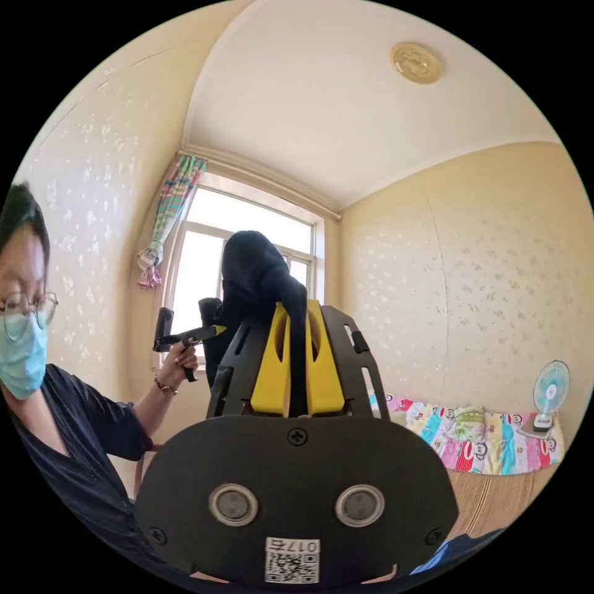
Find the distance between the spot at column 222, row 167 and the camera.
59.4 inches
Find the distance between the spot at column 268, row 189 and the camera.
75.2 inches
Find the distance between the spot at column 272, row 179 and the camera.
76.2 inches
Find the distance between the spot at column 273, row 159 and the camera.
68.9 inches
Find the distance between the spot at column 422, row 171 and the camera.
59.7 inches
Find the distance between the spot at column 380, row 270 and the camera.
80.0 inches
